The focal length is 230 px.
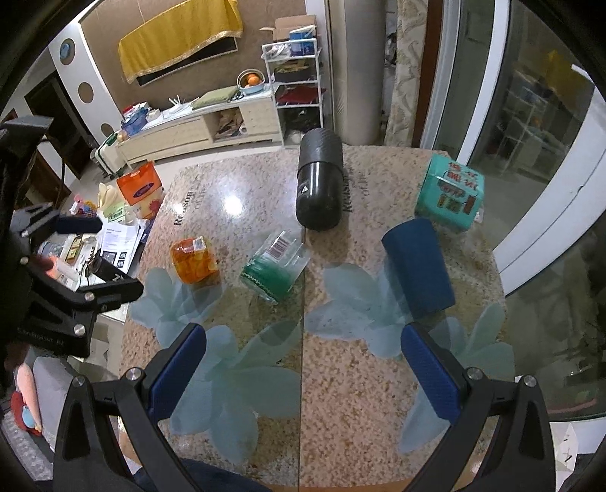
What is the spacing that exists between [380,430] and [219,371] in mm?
227

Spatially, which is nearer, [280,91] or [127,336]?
[127,336]

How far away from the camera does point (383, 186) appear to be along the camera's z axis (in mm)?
395

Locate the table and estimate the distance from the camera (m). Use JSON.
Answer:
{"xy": [341, 397], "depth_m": 0.247}

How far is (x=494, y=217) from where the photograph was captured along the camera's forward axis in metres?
1.157

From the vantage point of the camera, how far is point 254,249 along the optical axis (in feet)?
1.181

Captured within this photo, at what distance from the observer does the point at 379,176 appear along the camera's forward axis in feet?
1.337

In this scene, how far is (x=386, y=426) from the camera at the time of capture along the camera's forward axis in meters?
0.220

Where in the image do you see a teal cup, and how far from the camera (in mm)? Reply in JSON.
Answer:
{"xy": [449, 191], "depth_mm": 273}

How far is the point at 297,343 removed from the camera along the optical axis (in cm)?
28.6

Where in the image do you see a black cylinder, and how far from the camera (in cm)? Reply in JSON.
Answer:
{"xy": [320, 184], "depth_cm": 31.8}

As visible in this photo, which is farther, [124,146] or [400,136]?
[124,146]

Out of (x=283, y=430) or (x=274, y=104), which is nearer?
(x=283, y=430)

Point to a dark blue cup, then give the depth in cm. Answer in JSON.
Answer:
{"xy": [419, 261], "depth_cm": 25.7}

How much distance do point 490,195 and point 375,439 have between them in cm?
175.1

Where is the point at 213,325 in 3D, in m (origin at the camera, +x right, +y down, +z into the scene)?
(-0.132, 0.099, 0.308)

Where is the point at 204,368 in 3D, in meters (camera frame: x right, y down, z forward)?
(-0.142, 0.158, 0.279)

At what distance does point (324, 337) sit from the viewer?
28.7 cm

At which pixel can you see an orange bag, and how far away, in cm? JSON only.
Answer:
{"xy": [140, 189], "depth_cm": 71.8}

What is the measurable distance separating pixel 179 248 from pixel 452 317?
40.1 cm

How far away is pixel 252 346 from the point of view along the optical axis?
289 mm

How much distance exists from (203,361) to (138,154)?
8.060ft
